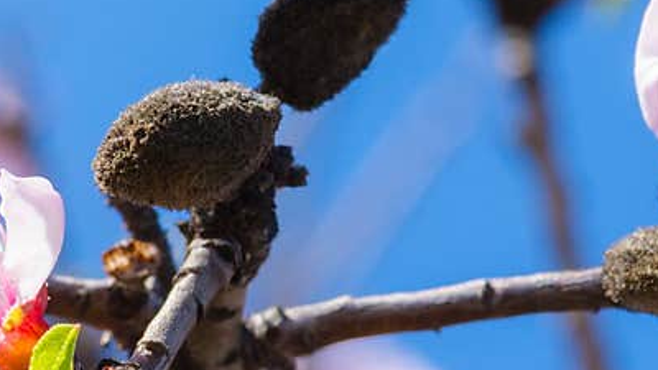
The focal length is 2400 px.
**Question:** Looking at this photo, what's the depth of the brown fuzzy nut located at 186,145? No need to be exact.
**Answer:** 305 mm

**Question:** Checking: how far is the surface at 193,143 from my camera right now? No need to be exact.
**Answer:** 305 mm

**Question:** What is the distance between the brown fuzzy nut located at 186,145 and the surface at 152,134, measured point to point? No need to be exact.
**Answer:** 5 mm

